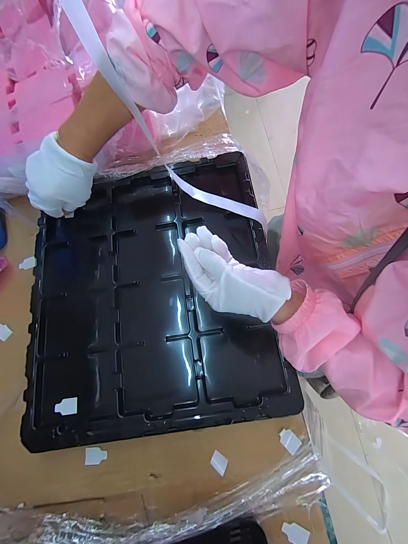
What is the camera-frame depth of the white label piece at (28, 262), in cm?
36.4
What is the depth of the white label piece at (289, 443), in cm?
26.1
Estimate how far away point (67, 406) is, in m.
0.281
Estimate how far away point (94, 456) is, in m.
0.279
